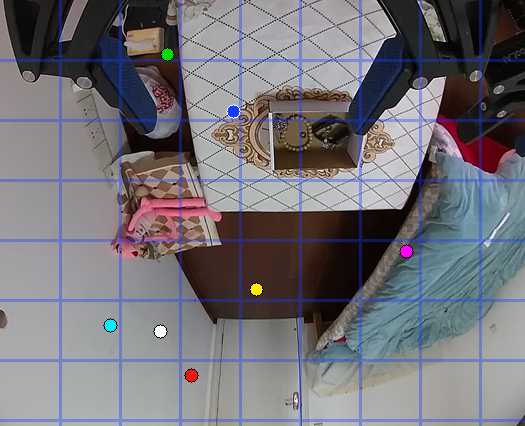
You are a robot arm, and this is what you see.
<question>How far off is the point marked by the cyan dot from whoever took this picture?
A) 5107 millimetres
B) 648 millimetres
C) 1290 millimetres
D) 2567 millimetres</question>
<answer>B) 648 millimetres</answer>
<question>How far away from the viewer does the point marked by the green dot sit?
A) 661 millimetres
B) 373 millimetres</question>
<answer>A) 661 millimetres</answer>
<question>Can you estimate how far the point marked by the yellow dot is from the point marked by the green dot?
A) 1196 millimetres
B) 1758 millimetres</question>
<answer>B) 1758 millimetres</answer>
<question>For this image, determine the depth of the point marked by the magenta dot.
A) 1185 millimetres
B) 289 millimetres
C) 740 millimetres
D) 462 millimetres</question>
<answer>C) 740 millimetres</answer>
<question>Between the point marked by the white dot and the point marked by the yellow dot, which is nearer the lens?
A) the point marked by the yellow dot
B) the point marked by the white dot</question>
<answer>B) the point marked by the white dot</answer>
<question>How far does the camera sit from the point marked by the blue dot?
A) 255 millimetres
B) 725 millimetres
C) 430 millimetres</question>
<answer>C) 430 millimetres</answer>
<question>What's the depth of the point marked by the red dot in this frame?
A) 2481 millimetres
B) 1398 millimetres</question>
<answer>B) 1398 millimetres</answer>
